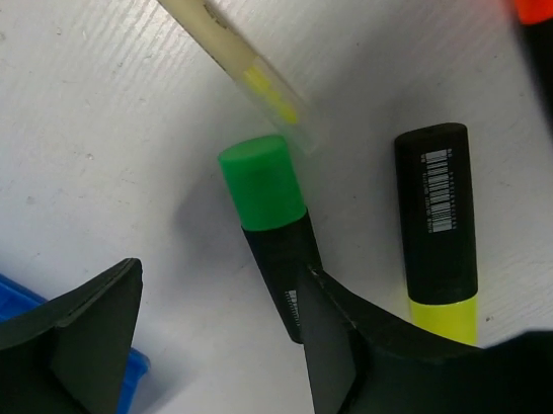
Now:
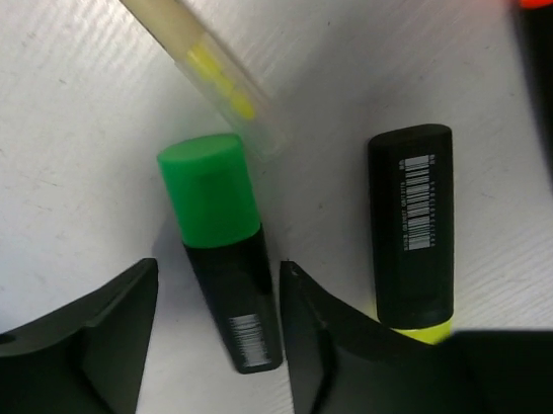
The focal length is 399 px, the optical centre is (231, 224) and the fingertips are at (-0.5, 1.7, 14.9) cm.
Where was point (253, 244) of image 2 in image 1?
[300, 227]
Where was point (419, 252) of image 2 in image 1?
[442, 234]
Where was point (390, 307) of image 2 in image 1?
[419, 284]
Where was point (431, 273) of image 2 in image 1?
[455, 253]
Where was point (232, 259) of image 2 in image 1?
[283, 240]
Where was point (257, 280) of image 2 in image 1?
[306, 259]
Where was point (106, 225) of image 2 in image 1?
[174, 214]
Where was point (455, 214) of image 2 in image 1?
[474, 200]
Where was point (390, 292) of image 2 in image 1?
[418, 270]
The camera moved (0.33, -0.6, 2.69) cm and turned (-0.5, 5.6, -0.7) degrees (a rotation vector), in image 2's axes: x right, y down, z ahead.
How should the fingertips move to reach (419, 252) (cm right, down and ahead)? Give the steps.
Same point in image 1: (442, 234)
Lens distortion: small
With the camera's turn undone = (442, 234) rotated by (0.5, -5.6, 0.7) degrees = (394, 232)
Shift in x = 394 - 419 = -25 px
Pixels from centre = 394 - 231 = 163 px
Depth = (focal length × move right - pixels from centre × move ahead) / shift = (399 × 0.33 - 163 × 2.69) / (-25) = (131.67 - 438.47) / (-25) = -306.8 / (-25) = 12.3 cm
Right of the camera = (x - centre x) × depth / focal length = (419 - 231) × 12.3 / 399 = 5.8 cm
Down from the camera = (y - centre y) × depth / focal length = (252 - 224) × 12.3 / 399 = 0.9 cm
Offset = (right, down, depth) - fingertips = (5.8, 0.9, 12.3) - (-0.5, 1.7, 14.9) = (6.3, -0.8, -2.6) cm
Between the fingers? no
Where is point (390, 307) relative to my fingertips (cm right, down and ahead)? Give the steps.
Same point in image 1: (419, 284)
Lens distortion: small
With the camera's turn undone = (419, 284) rotated by (0.5, -5.6, 0.7) degrees = (372, 280)
Shift in y = 280 - 307 = -27 px
Pixels from centre = 280 - 224 = 56 px
Depth = (focal length × move down - pixels from centre × move ahead) / shift = (399 × (-0.6) - 56 × 2.69) / (-27) = (-239.4 - 150.64) / (-27) = -390.04 / (-27) = 14.4 cm
Right of the camera = (x - centre x) × depth / focal length = (390 - 231) × 14.4 / 399 = 5.7 cm
Down from the camera = (y - centre y) × depth / focal length = (307 - 224) × 14.4 / 399 = 3.0 cm
Offset = (right, down, depth) - fingertips = (5.7, 3.0, 14.4) - (-0.5, 1.7, 14.9) = (6.2, 1.3, -0.5) cm
Between the fingers? no
